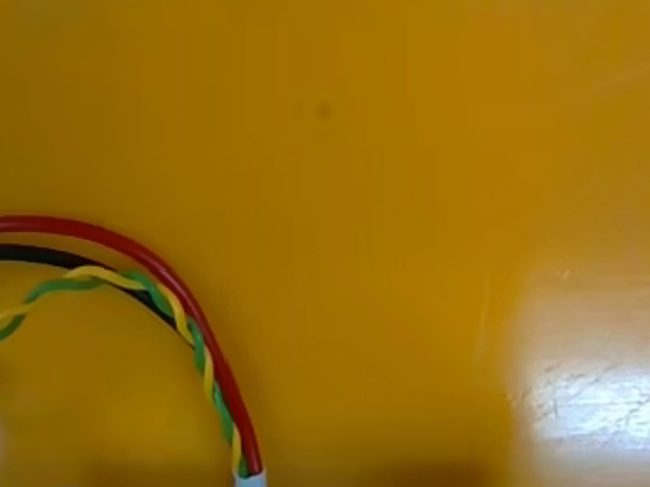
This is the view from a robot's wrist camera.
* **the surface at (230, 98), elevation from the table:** 0.0cm
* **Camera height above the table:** 8.6cm
